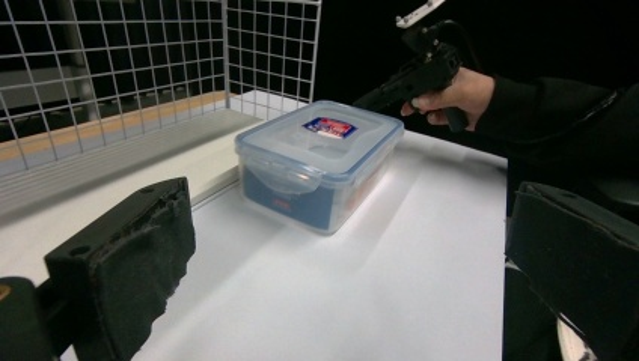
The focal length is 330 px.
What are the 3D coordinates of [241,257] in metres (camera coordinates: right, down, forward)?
(-0.064, 0.064, 0.271)

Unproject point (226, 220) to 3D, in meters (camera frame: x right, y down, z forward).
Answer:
(-0.088, 0.038, 0.312)

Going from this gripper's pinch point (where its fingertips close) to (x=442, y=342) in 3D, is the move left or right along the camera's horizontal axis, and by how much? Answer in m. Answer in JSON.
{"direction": "right", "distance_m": 0.074}

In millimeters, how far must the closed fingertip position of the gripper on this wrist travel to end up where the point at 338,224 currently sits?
198

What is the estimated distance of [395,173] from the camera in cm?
43.6

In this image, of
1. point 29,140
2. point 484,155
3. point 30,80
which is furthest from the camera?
point 484,155

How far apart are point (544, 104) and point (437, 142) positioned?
7.35 inches

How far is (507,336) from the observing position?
0.229 m

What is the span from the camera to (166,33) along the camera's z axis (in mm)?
480

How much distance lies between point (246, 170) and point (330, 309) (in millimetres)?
153

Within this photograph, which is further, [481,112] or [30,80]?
[481,112]

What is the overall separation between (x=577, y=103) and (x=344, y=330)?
37.1cm

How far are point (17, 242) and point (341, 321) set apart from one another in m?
0.242

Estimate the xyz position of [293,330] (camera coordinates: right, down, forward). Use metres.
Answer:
(-0.018, 0.100, 0.218)

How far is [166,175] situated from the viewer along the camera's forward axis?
340mm

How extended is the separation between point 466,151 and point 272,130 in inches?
13.58

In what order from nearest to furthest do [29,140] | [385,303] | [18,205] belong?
1. [385,303]
2. [18,205]
3. [29,140]

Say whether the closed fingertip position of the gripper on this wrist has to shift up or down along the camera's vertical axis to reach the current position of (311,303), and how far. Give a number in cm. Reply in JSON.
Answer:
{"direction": "down", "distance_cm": 8.2}

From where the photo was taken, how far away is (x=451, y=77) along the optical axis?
388mm

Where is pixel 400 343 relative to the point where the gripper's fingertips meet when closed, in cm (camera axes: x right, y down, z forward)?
(4.4, 10.1, 10.3)

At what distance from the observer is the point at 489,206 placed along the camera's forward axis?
38.5 cm

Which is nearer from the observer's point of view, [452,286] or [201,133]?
[452,286]

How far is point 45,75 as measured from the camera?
355 mm

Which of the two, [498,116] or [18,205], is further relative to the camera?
[498,116]

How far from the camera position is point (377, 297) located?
25.0cm

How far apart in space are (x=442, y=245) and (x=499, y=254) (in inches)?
2.12

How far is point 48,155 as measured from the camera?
0.355 metres
